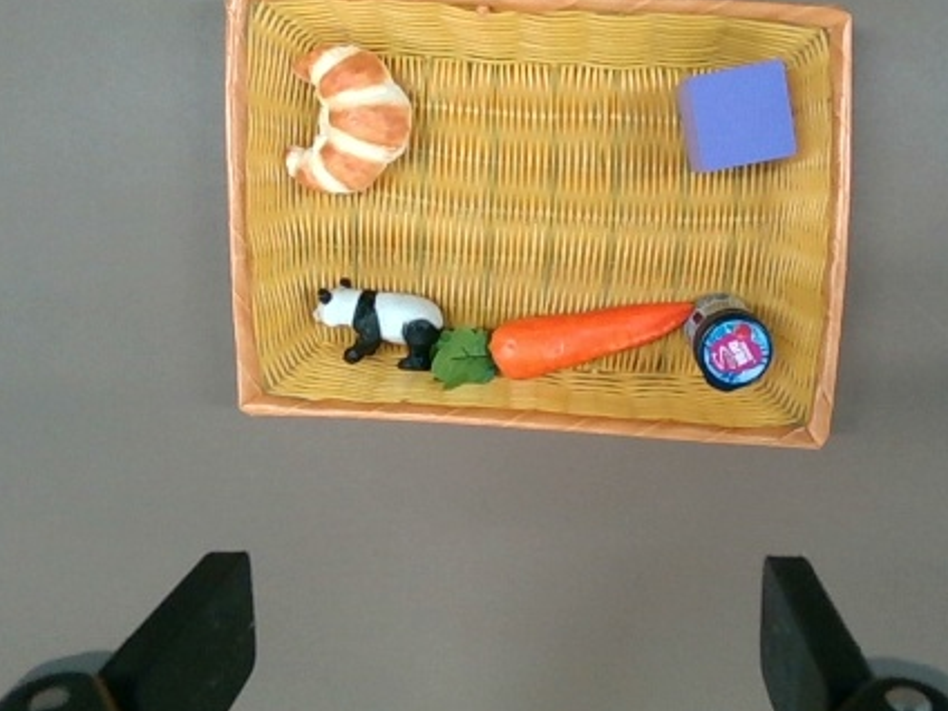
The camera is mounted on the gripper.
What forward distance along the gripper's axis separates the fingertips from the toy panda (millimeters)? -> 435 millimeters
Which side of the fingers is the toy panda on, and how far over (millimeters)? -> Left: 96 millimeters
